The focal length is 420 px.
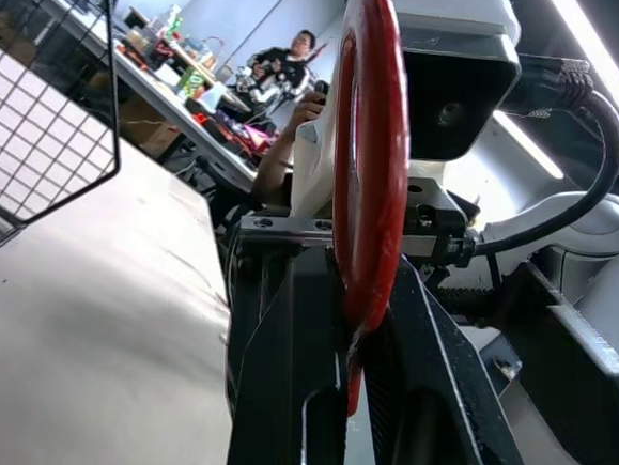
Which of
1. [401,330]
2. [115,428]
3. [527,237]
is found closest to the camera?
[401,330]

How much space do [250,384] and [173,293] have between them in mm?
318

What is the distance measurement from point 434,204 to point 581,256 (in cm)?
18.6

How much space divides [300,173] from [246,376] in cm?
12.8

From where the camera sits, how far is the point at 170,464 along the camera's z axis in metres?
0.217

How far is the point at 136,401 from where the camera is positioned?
23.5 cm

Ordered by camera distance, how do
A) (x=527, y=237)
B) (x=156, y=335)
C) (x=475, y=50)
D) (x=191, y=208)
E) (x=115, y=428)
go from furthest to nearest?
(x=191, y=208)
(x=156, y=335)
(x=115, y=428)
(x=527, y=237)
(x=475, y=50)

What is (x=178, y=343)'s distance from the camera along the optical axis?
0.307m

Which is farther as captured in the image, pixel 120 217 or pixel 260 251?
pixel 120 217

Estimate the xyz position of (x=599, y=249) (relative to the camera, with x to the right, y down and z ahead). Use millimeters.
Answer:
(182, 11, 263)

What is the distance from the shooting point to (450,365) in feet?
0.212

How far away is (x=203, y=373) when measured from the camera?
299 mm

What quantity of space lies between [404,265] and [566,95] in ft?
0.255

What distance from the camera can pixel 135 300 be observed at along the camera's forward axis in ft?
1.016

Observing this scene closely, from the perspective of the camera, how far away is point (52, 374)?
211mm

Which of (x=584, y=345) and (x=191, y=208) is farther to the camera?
(x=191, y=208)

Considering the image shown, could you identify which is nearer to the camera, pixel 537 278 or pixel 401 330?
pixel 401 330

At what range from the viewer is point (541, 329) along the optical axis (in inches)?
3.39

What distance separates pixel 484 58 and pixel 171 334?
278mm

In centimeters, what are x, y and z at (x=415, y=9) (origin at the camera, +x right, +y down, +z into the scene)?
(2.6, -5.6, 10.4)

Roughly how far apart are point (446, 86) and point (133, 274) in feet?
0.970

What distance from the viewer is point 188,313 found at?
0.350 metres

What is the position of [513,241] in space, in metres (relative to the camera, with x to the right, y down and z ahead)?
(0.076, 0.003, 0.158)
